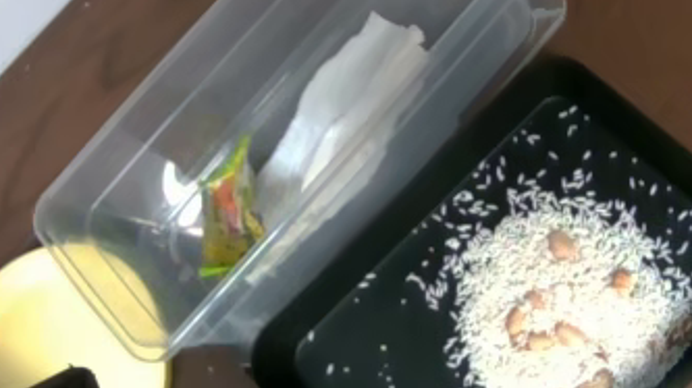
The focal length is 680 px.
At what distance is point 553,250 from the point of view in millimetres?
397

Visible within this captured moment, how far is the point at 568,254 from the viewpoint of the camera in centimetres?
39.3

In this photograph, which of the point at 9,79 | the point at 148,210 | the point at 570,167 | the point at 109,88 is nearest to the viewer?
the point at 570,167

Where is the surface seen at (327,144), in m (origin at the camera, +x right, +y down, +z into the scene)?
(-0.011, -0.033, 0.450)

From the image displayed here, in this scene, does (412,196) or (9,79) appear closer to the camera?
(412,196)

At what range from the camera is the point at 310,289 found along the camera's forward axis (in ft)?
1.439

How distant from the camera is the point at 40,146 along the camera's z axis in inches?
22.41

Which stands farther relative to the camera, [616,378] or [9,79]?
[9,79]

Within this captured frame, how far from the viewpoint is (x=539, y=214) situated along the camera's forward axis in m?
0.407

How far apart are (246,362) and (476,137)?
0.209m

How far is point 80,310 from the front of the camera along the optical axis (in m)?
0.508

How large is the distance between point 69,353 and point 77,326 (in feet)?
0.063

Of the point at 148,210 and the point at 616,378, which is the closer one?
the point at 616,378

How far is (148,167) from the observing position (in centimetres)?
44.9

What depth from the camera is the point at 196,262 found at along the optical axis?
486 mm

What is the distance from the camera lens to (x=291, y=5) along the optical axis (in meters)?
0.447

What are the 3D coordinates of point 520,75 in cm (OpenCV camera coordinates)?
(11.3, -7.6, 42.4)

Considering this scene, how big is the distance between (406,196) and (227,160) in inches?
5.03

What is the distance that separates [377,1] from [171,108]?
16.0 centimetres

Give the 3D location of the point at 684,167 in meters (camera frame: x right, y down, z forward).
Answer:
(0.198, -0.016, 0.373)

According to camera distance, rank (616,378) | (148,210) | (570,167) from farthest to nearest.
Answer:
(148,210)
(570,167)
(616,378)

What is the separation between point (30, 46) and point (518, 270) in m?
0.455

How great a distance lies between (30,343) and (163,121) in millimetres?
207
